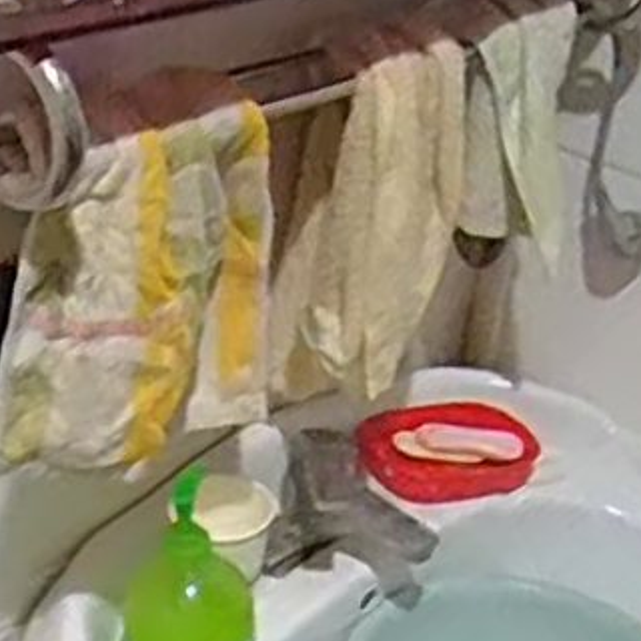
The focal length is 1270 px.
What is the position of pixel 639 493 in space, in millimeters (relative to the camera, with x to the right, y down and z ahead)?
(267, 146, 1082)

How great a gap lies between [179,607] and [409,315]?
248 mm

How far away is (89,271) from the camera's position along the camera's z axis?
64.8 centimetres

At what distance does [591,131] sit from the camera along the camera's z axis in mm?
1055

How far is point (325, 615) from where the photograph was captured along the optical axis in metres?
0.942

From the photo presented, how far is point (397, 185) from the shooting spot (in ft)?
2.610

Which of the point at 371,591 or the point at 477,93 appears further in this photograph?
the point at 371,591

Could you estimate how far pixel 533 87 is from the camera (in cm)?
88.0

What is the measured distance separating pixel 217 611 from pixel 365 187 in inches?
11.19

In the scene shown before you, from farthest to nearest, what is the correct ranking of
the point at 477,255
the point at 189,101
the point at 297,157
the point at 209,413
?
the point at 477,255, the point at 297,157, the point at 209,413, the point at 189,101

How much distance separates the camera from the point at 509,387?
110.5 centimetres

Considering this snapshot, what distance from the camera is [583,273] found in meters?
1.099

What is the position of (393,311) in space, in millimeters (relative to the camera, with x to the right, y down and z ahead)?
(47, -6, 837)

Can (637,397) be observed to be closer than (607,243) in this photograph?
No

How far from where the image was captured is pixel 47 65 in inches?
21.36

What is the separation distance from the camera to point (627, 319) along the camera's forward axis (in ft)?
3.765

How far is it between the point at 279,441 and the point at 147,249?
36.4cm

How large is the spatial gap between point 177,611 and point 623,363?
549 mm

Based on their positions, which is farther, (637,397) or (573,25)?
(637,397)

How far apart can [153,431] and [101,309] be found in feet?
0.255

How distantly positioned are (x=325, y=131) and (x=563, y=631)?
434mm

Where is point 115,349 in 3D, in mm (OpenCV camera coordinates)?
(-107, 15, 655)

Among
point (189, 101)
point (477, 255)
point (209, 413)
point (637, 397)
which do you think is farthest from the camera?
point (637, 397)
